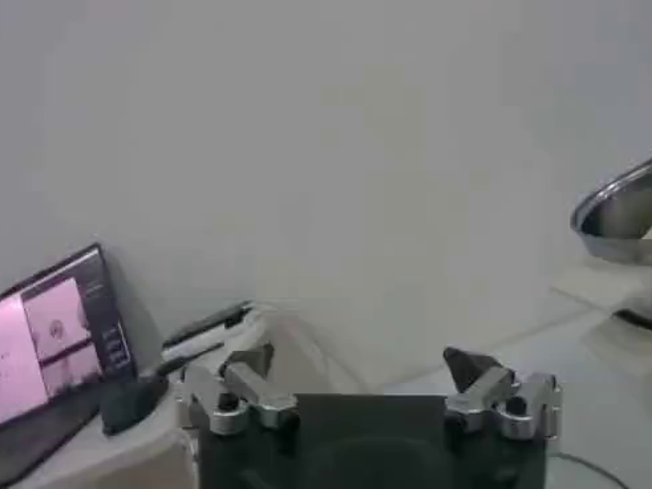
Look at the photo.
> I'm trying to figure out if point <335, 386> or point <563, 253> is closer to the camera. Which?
point <563, 253>
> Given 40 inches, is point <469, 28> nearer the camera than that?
yes
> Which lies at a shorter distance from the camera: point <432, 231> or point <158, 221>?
point <432, 231>
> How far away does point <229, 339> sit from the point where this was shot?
27.1 inches
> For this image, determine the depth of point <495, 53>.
24.1 inches
